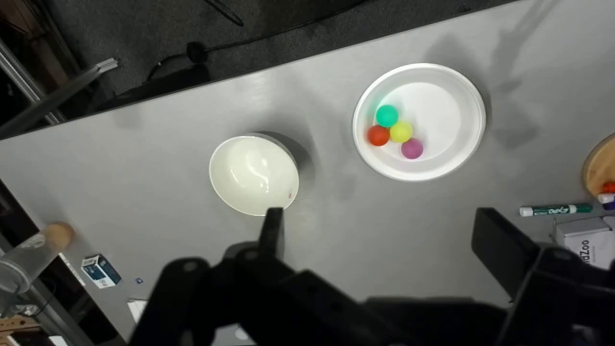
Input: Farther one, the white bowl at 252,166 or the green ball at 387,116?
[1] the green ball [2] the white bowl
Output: 2
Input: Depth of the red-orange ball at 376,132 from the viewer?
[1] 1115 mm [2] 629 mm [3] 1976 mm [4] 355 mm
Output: 2
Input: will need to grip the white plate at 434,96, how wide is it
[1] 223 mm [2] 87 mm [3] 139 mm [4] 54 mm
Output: 1
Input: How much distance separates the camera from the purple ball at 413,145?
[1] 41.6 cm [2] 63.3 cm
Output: 2
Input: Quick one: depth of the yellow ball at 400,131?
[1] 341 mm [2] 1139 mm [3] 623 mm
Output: 3
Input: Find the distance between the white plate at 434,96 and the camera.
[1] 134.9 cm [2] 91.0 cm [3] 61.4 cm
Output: 3
